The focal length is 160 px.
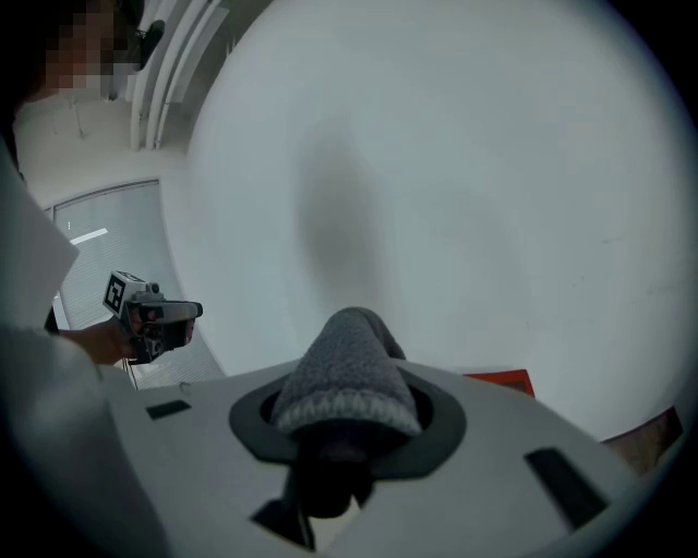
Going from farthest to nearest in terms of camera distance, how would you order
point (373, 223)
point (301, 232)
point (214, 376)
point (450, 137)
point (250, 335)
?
1. point (214, 376)
2. point (250, 335)
3. point (301, 232)
4. point (373, 223)
5. point (450, 137)

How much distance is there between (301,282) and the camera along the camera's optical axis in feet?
1.832

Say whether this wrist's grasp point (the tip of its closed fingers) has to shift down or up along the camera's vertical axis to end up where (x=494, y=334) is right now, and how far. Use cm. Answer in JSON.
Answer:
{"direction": "down", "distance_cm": 7.6}

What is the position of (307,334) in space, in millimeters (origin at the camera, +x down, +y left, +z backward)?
(240, 180, -645)

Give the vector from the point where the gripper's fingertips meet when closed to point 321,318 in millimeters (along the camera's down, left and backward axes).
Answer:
(100, 98, -465)

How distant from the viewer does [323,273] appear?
0.492 m

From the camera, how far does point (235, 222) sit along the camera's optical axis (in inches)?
25.34

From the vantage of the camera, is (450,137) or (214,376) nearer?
(450,137)

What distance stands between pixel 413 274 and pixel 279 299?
534 mm

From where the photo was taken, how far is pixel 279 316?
2.237ft

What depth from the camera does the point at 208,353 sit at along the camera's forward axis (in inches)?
42.09

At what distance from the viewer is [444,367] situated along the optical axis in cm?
37.4

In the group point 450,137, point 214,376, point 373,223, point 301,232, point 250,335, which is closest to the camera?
point 450,137

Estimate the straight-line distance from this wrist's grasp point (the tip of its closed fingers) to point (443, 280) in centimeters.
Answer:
29.6

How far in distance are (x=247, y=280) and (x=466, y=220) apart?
0.847 m

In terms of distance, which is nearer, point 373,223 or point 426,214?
point 426,214

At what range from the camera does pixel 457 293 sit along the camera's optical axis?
0.310 m

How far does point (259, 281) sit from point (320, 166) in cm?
53.7

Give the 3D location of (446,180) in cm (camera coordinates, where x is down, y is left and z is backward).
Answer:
(-17.8, -17.8, -25.6)

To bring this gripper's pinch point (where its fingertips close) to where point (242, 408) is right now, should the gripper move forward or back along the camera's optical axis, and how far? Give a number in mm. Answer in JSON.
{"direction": "back", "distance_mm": 65}

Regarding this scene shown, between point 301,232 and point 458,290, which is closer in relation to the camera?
point 458,290

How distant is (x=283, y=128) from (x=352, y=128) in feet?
0.872

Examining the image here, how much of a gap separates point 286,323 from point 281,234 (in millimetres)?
380

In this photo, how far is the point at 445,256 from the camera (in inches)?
11.94

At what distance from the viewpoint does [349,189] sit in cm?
36.2

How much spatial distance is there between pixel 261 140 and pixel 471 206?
0.683 metres

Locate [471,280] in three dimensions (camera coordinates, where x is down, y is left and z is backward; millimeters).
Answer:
(10, -243, -287)
